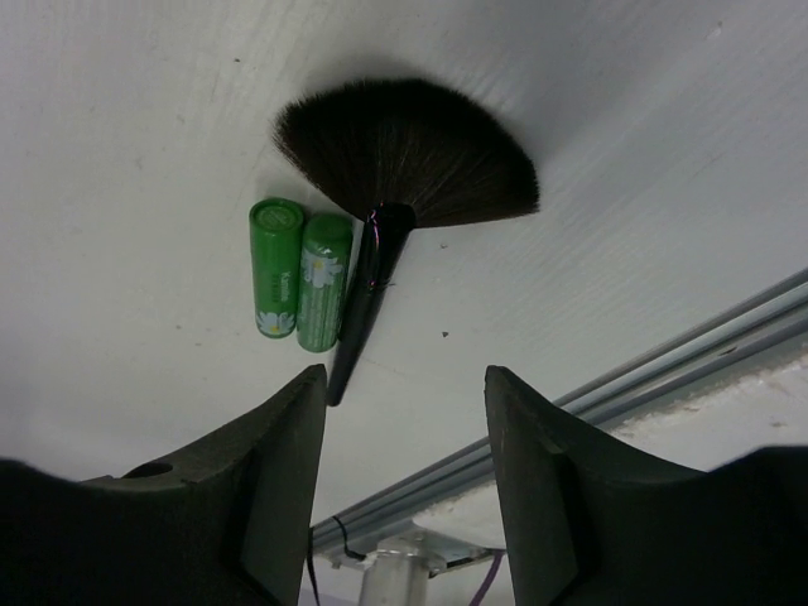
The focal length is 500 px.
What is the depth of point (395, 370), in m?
0.258
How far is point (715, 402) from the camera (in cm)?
22.9
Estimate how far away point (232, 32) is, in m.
0.138
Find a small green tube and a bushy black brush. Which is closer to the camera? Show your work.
Small green tube: at (330, 232), depth ≈ 17.7 cm
Bushy black brush: at (408, 154), depth ≈ 14.8 cm
Compare the depths: 14.8 < 17.7
Answer: bushy black brush
